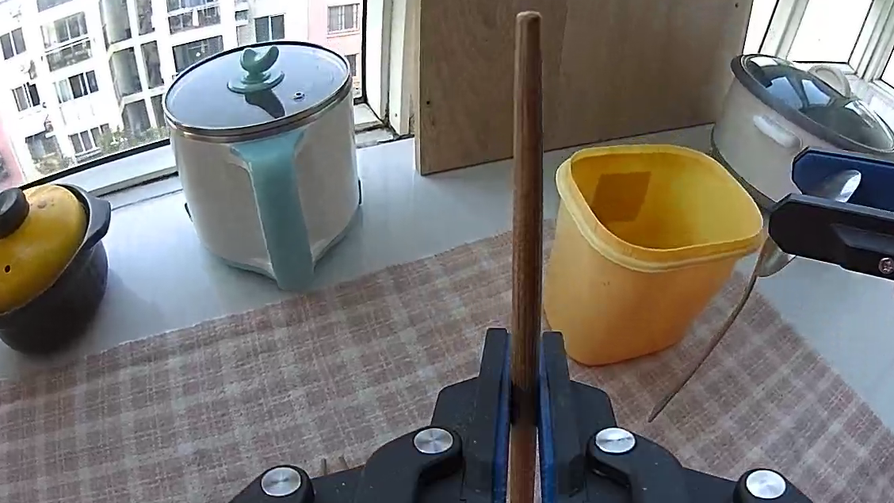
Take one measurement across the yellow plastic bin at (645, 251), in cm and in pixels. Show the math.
Physical size ≈ 17.3 cm
Edge pixels: (643, 356), (666, 144)
Size in pixels = √((666 − 643)² + (356 − 144)²) = 213 px
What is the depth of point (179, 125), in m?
0.293
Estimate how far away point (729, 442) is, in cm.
33.6
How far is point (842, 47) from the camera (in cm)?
129.0
